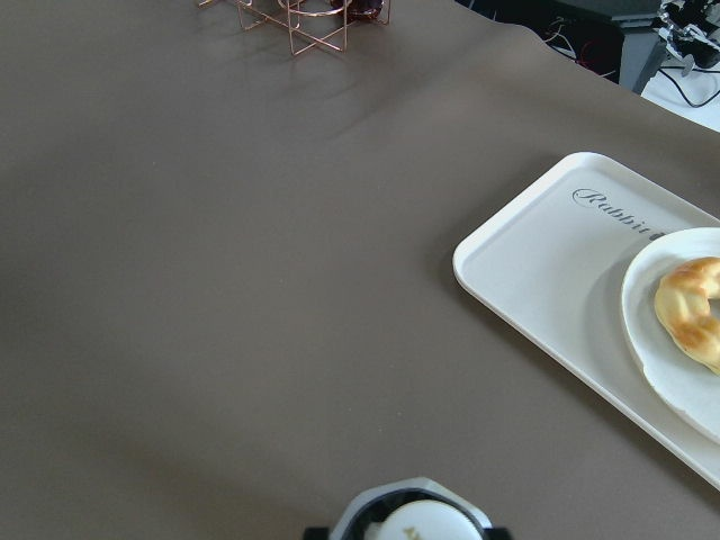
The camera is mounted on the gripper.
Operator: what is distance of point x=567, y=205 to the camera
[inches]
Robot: 19.2 inches.
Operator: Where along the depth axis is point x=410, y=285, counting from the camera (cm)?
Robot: 43.4 centimetres.
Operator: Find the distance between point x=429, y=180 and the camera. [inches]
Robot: 20.0 inches.
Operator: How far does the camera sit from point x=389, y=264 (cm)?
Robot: 44.6 centimetres.
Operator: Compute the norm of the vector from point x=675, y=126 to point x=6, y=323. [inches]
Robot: 26.3 inches.
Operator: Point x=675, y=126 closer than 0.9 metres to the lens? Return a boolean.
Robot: True
